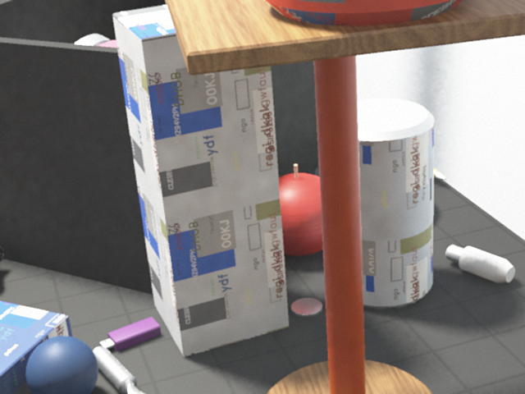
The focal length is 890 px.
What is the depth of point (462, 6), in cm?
32.2
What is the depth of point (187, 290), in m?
0.522
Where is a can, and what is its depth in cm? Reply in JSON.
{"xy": [395, 201], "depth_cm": 53.4}
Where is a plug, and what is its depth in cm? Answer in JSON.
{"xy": [132, 334], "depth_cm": 55.2}
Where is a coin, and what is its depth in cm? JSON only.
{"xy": [306, 307], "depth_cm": 57.6}
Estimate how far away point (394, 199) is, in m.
0.534
